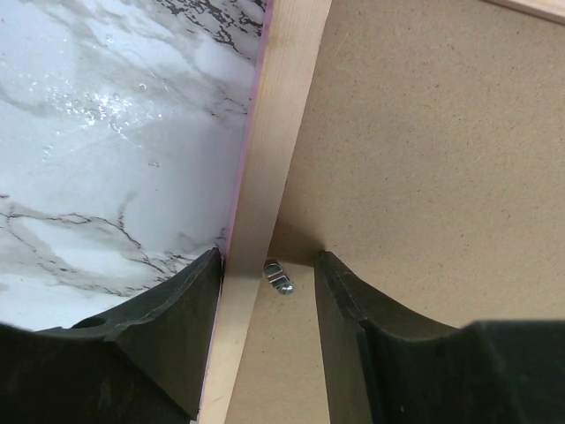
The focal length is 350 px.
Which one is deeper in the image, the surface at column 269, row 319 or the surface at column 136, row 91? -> the surface at column 269, row 319
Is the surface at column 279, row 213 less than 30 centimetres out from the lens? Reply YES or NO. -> YES
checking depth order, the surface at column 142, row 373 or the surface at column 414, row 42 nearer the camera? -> the surface at column 142, row 373
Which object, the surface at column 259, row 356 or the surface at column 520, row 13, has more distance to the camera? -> the surface at column 259, row 356
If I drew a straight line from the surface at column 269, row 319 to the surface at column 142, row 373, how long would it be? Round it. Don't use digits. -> twelve centimetres
